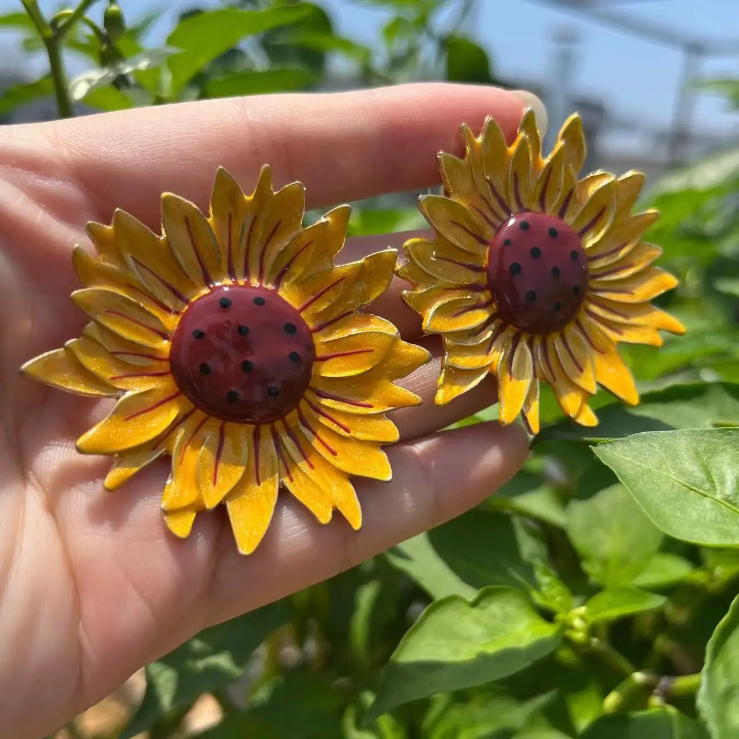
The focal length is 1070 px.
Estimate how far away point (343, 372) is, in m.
0.18
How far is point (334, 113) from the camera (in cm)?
19.2
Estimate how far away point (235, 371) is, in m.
0.17
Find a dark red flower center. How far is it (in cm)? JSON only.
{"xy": [243, 354], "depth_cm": 17.0}
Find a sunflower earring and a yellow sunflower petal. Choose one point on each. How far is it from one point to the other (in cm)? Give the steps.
Sunflower earring: at (238, 356), depth ≈ 16.9 cm
Yellow sunflower petal: at (256, 494), depth ≈ 17.1 cm
Offset in the image plane ≈ 2.2 cm
Depth offset = 17.1 − 16.9 = 0.2 cm
Straight-line distance = √(offset in the image plane² + depth offset²) = √(2.2² + 0.2²) = 2.2 cm
